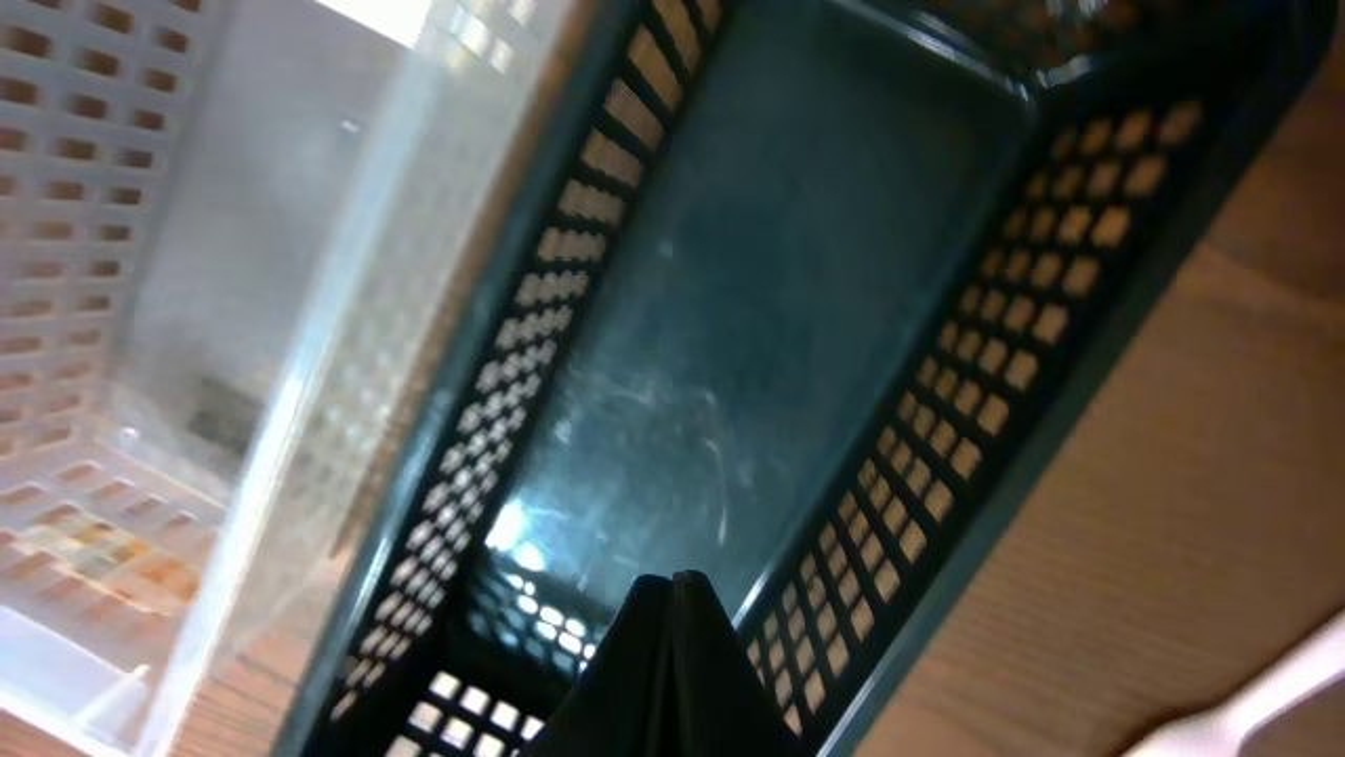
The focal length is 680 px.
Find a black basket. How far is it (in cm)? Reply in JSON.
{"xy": [879, 196], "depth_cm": 21.6}
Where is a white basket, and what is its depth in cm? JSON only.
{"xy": [249, 167], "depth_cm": 23.7}
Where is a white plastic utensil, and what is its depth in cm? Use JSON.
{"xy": [1245, 713], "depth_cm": 24.2}
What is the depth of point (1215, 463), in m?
0.227
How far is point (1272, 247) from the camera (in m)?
0.212
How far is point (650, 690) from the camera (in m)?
0.073
